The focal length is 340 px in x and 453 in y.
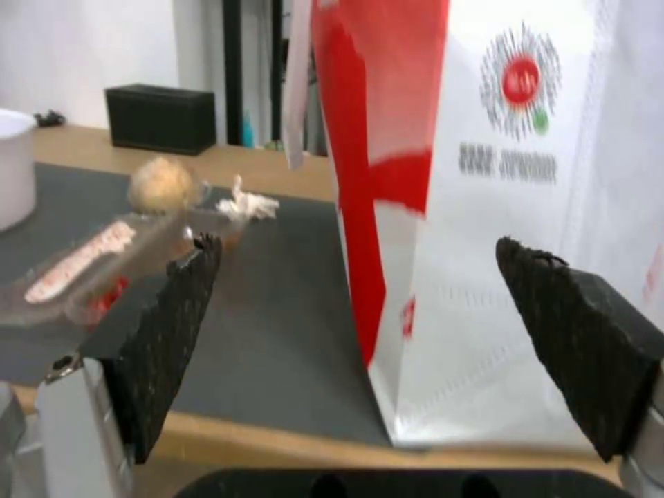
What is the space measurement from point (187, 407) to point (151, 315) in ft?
0.712

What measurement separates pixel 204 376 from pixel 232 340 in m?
0.041

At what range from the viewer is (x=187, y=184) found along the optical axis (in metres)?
0.500

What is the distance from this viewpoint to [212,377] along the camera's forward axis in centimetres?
29.1

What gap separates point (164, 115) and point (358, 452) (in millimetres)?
700

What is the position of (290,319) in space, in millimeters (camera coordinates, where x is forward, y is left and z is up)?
(357, 43, -55)

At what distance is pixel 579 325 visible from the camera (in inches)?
3.30

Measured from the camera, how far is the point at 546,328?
96 mm

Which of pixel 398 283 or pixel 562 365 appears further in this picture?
pixel 398 283

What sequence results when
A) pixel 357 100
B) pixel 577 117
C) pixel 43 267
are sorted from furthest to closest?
pixel 43 267, pixel 357 100, pixel 577 117

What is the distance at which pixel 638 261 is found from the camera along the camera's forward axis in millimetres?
203

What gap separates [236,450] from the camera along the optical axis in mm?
258

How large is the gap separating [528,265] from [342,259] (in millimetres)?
363

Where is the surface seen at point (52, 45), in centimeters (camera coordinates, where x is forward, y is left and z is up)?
(84.9, 70.1, 38.8)

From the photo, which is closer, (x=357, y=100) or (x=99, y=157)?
(x=357, y=100)

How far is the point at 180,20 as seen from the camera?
0.827 metres

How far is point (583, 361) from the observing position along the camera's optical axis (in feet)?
0.275
